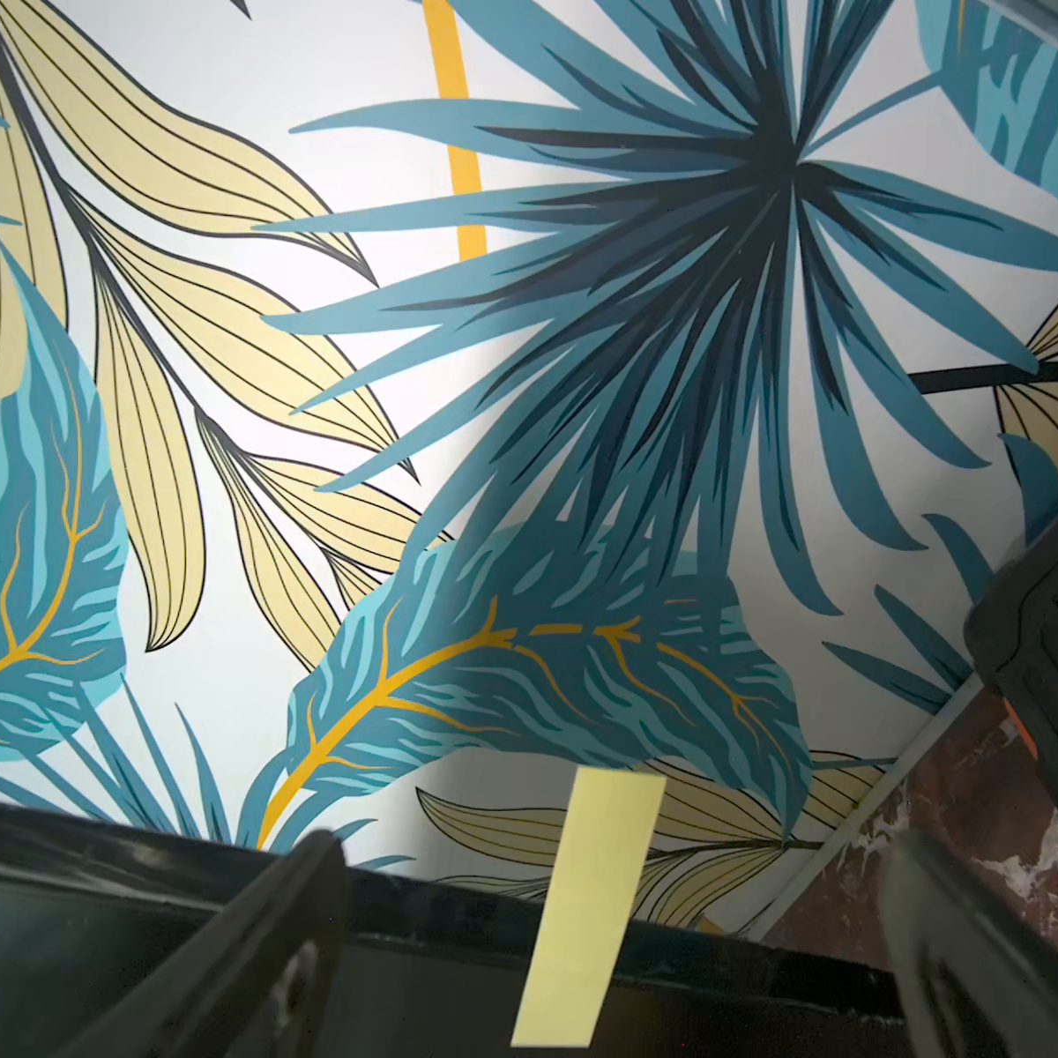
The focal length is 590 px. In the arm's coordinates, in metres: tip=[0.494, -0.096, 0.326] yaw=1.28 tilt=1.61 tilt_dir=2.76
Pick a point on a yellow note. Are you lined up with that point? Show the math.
Yellow note: pixel (546, 1016)
Spot straight below the gripper: right of the picture
Error right in the picture ≈ -0.073 m
Error up in the picture ≈ 0.022 m
Picture right, in the arm's axes = (cos(yaw), sin(yaw)) = (cos(1.28), sin(1.28)) = (0.287, 0.958)
Picture up, in the arm's axes = (-sin(yaw), cos(yaw)) = (-0.958, 0.287)
Move = error right × picture right + error up × picture up = -0.073 × (0.287, 0.958) + 0.022 × (-0.958, 0.287) = (-0.042, -0.064) m
New position = tip + move = (0.494, -0.096) + (-0.042, -0.064) = (0.452, -0.160) m
Length of the move = √((-0.042)² + (-0.064)²) = 0.077 m
Lined up (within 0.02 m)? 0.077 ≥ 0.02, so no
